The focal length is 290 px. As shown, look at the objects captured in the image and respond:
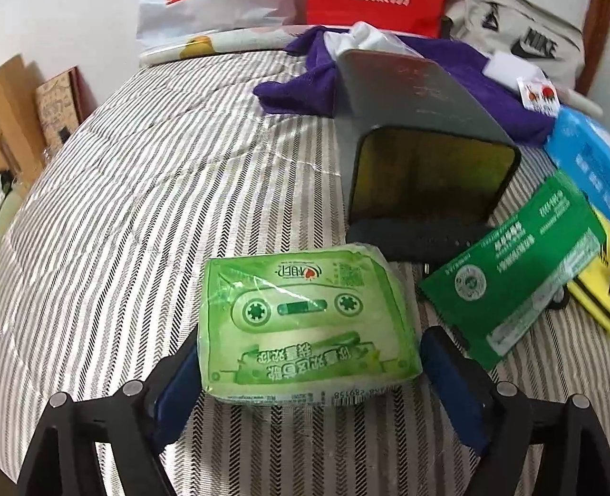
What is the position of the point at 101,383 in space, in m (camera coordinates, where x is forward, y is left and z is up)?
(0.100, 0.095, -0.062)

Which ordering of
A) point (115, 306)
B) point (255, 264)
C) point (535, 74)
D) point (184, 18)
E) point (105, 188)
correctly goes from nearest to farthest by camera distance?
point (255, 264)
point (115, 306)
point (105, 188)
point (535, 74)
point (184, 18)

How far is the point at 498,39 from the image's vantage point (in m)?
0.320

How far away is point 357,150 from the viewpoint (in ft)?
0.361

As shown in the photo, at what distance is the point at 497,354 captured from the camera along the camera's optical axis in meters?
0.106

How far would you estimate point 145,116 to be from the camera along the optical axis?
0.243m

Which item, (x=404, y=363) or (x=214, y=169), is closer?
(x=404, y=363)

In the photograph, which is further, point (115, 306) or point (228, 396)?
point (115, 306)

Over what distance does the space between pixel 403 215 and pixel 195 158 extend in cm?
14.6

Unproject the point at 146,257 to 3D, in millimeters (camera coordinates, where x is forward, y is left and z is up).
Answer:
(142, 86, -5)

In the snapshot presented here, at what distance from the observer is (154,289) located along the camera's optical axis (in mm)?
130

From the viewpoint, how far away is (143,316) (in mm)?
121

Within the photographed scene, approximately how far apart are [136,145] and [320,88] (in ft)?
0.525

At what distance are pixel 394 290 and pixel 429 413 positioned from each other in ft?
0.178

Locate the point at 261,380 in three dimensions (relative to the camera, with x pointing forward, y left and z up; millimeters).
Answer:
(81, 13, -40)

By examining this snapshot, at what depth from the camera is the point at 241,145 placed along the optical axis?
0.200 m

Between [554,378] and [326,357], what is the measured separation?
12.3cm

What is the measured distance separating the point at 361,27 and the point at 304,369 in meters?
0.332

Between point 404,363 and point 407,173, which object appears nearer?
point 404,363

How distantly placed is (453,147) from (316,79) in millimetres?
133

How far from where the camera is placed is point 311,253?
106 millimetres

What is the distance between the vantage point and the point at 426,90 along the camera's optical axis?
0.123 metres

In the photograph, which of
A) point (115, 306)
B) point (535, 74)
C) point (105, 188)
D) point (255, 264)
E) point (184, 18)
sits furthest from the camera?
point (184, 18)
